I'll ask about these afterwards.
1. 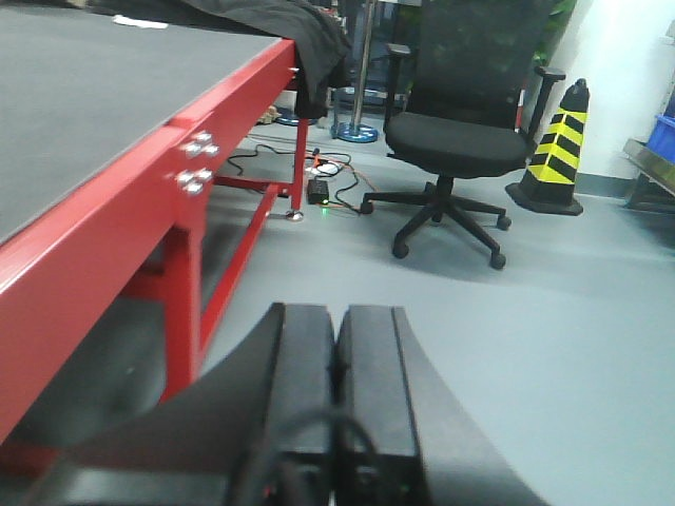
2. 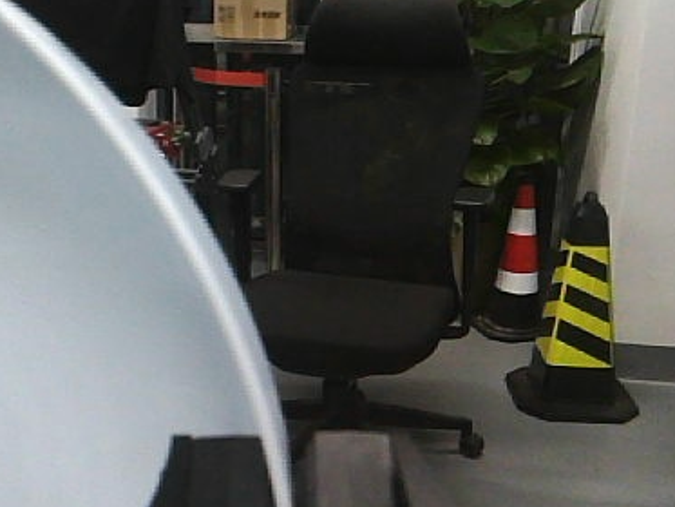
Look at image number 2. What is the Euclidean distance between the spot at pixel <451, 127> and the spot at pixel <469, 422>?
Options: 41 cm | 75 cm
75 cm
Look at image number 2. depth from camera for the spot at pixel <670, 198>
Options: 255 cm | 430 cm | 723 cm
255 cm
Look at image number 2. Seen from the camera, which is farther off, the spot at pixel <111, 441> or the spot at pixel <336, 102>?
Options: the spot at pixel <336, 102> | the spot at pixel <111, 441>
the spot at pixel <336, 102>
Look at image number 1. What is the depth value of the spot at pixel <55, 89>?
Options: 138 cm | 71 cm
71 cm
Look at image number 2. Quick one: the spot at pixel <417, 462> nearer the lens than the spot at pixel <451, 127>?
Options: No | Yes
Yes
